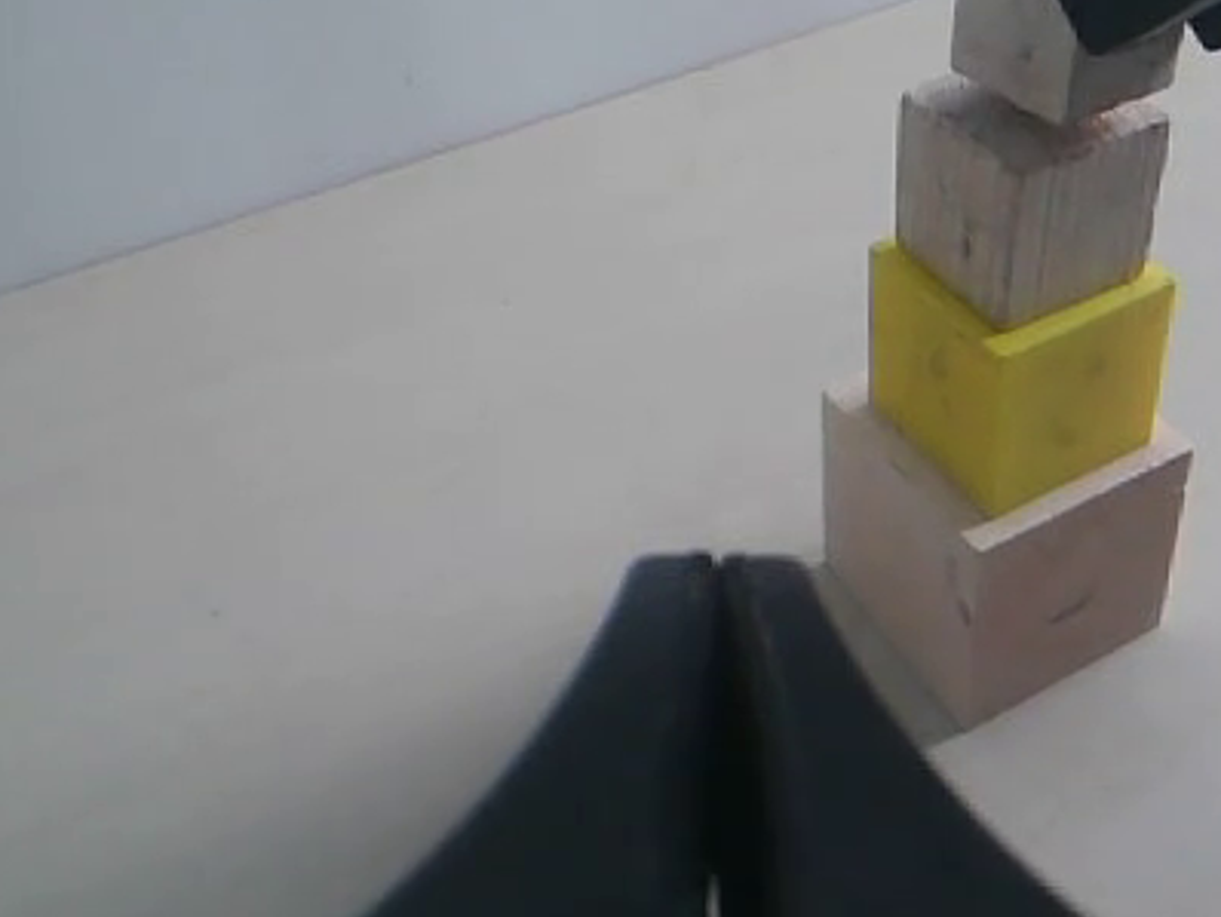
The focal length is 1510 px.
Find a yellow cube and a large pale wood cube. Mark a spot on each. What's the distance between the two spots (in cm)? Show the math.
Yellow cube: at (1023, 409), depth ≈ 37.0 cm
Large pale wood cube: at (998, 608), depth ≈ 39.9 cm
Difference in the image plane ≈ 5.5 cm
Depth difference = 39.9 − 37.0 = 2.9 cm
Distance = √(difference in the image plane² + depth difference²) = √(5.5² + 2.9²) = 6.2 cm
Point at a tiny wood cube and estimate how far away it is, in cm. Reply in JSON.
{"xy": [1016, 44], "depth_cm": 33.0}
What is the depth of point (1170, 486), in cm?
41.4
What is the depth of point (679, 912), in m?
0.071
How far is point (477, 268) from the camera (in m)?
0.604
